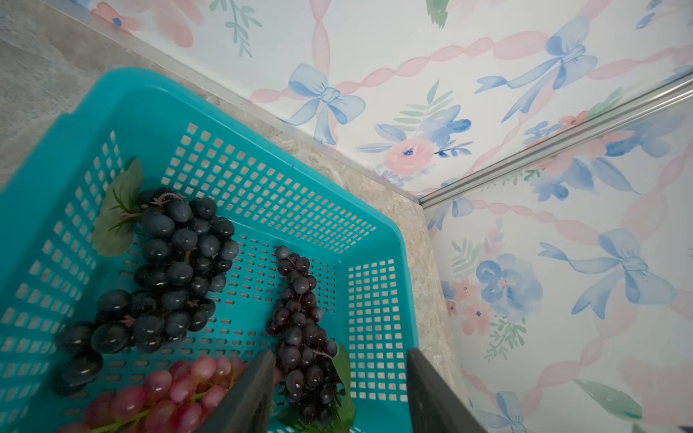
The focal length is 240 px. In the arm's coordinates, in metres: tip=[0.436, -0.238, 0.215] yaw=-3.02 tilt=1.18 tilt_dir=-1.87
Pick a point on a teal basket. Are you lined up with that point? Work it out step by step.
Teal basket: at (138, 116)
Where the gripper would land if lowered vertically: (197, 367)
Offset right in the picture ≈ -0.100 m
Offset up in the picture ≈ 0.148 m
Picture right, in the arm's axes = (cos(yaw), sin(yaw)) = (cos(-3.02), sin(-3.02)) = (-0.993, -0.121)
Picture up, in the arm's axes = (-sin(yaw), cos(yaw)) = (0.121, -0.993)
Move = offset right × picture right + offset up × picture up = -0.100 × (-0.993, -0.121) + 0.148 × (0.121, -0.993) = (0.117, -0.135) m
Target = tip + move = (0.436, -0.238) + (0.117, -0.135) = (0.553, -0.373) m
Distance to move = √(0.117² + (-0.135)²) = 0.179 m
Lined up (within 0.02 m)? 0.179 ≥ 0.02, so no
